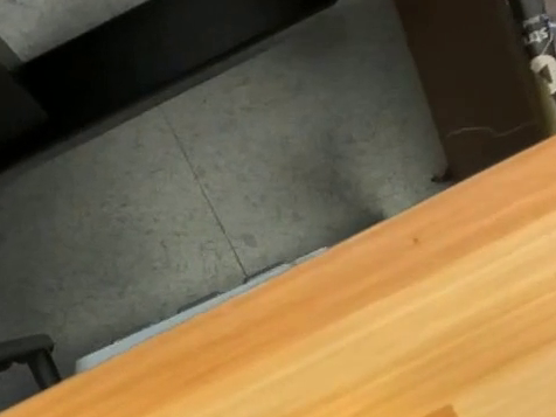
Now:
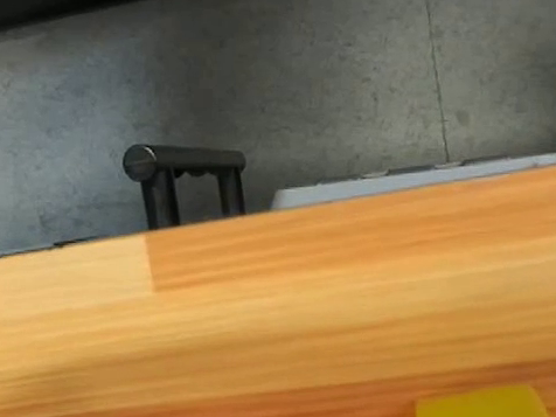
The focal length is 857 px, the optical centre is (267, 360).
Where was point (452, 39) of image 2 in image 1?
[216, 174]
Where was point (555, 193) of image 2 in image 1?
[318, 283]
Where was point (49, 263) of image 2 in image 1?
out of view
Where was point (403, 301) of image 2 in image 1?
out of view
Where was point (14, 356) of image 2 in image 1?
out of view
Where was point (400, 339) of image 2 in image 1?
out of view
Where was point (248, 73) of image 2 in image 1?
[35, 257]
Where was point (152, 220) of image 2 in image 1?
out of view
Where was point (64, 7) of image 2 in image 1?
out of view
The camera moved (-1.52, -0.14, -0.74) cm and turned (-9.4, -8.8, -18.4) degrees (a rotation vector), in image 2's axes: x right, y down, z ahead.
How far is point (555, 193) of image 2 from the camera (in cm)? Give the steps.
Same point in image 1: (318, 283)
Lens distortion: small
With the camera's turn undone = (318, 283) rotated by (9.4, 8.8, 18.4) degrees = (500, 180)
Disparity in x = 500 - 555 = -55 px
Pixels from centre = 500 - 267 = 233 px
Depth = (focal length * move right - pixels from centre * move ahead) / disparity = (857 * (-1.52) - 233 * (-0.74)) / (-55) = (-1302.64 - (-172.42)) / (-55) = -1130.22 / (-55) = 20.5 cm
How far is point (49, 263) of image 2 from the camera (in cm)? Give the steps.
Same point in image 1: out of view, so can't triangulate
Estimated depth ~ 23.3 cm
